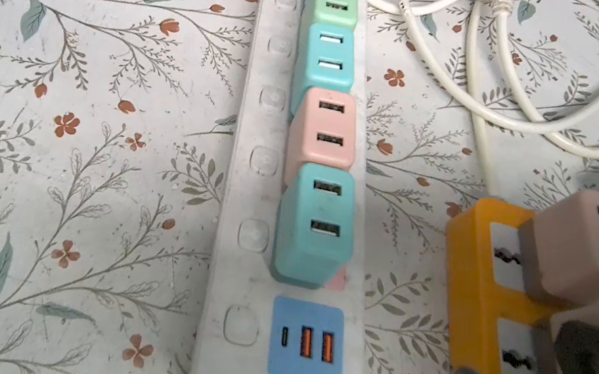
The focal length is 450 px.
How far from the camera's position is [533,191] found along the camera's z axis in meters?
0.338

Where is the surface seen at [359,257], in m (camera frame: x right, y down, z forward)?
(0.028, 0.033, 0.249)

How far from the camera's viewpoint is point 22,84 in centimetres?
26.7

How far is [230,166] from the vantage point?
0.251 m

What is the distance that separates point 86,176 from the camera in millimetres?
255

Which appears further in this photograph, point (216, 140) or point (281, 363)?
point (216, 140)

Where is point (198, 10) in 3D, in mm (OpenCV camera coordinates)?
(-78, -127, 332)

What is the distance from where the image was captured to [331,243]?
198 mm

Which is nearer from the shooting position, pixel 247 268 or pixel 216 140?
pixel 247 268

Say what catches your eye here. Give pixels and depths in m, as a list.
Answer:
- white power strip (258, 164): 0.254 m

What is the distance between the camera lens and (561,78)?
398mm

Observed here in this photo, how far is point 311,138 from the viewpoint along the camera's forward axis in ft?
0.712

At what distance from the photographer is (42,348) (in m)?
0.214

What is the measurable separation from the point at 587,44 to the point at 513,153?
0.489ft

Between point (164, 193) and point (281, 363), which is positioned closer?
point (281, 363)

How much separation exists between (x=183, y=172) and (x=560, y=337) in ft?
0.648

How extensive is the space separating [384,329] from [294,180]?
0.334ft

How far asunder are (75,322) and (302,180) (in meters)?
0.134
